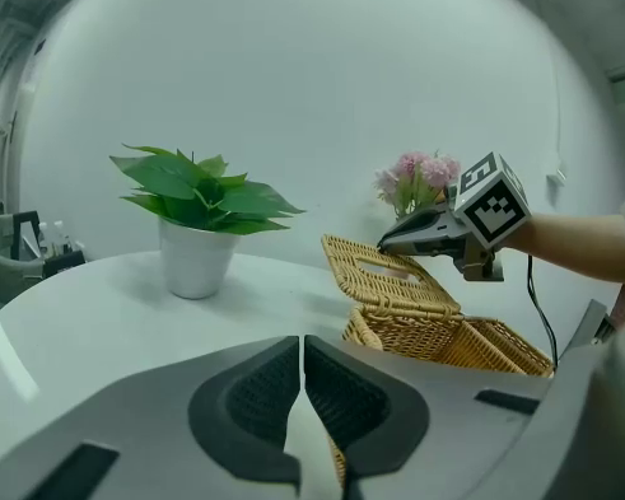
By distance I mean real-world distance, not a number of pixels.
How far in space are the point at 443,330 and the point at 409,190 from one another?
225mm

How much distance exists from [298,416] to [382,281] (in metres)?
0.16

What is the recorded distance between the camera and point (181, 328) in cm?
17.1

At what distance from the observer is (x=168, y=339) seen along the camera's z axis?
0.498ft

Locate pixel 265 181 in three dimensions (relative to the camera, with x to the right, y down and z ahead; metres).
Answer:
(-0.119, -0.174, 0.461)

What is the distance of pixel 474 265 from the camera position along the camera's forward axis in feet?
0.73

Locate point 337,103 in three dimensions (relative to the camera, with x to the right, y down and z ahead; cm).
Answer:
(6.6, -36.0, 40.2)

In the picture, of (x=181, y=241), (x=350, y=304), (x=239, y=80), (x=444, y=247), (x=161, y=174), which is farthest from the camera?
(x=239, y=80)

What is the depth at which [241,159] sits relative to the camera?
44.9 cm

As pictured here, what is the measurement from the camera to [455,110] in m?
0.38

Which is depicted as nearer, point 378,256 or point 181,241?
point 181,241

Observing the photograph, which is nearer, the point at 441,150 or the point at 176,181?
the point at 176,181

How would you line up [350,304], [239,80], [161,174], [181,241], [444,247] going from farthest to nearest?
[239,80] > [350,304] > [444,247] > [181,241] > [161,174]

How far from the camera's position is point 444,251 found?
24.2 cm

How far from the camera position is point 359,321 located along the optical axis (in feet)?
0.46

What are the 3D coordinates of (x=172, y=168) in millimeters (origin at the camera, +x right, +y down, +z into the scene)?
(-133, -78, 149)

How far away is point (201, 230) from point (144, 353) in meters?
0.13

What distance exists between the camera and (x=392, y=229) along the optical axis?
0.984 feet

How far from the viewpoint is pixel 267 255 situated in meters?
0.51

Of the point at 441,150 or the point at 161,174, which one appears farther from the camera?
the point at 441,150

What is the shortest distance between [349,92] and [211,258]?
1.613 ft

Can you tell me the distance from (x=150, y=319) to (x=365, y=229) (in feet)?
1.51

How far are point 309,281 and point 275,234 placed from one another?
6.90 inches
